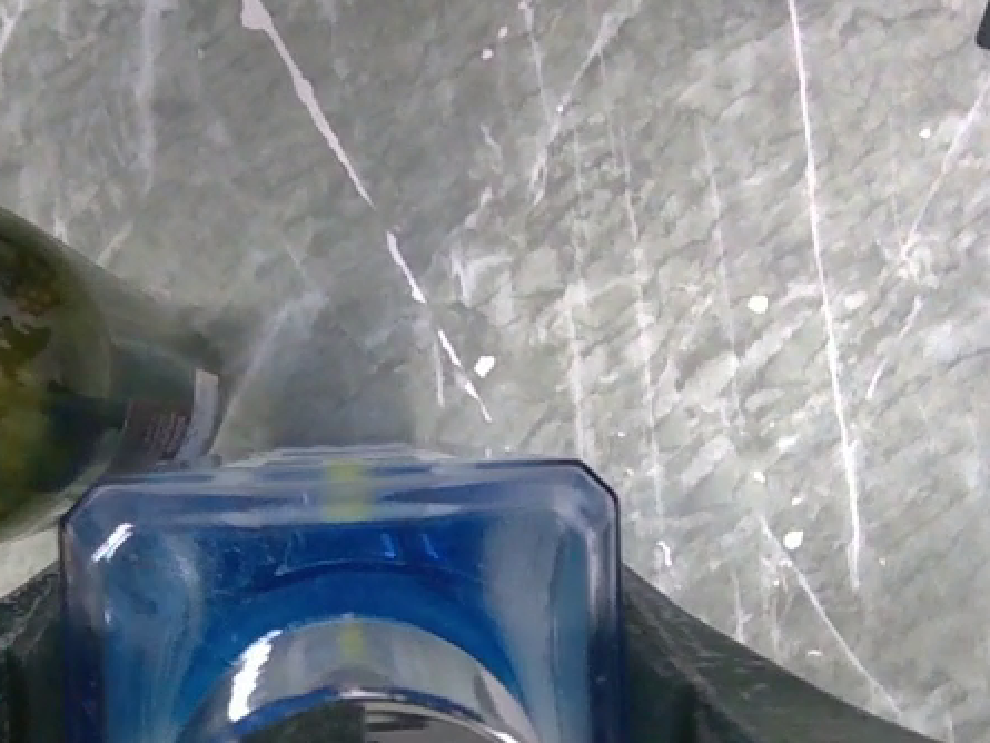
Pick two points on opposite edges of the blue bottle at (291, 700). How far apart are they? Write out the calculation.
Physical span ~ 6.2 cm
Endpoints: (70, 711), (619, 686)
Span in the image = sqrt((619 - 70)**2 + (711 - 686)**2) = 550 px
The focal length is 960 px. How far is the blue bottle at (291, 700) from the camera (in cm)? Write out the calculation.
Depth = focal length * physical span / span in the image = 960 * 6.2 / 550 = 10.8 cm
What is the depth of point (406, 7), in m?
0.373
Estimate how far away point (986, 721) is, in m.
0.387
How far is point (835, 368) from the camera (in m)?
0.383
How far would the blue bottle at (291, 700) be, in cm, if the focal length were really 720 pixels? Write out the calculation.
Depth = focal length * physical span / span in the image = 720 * 6.2 / 550 = 8.1 cm
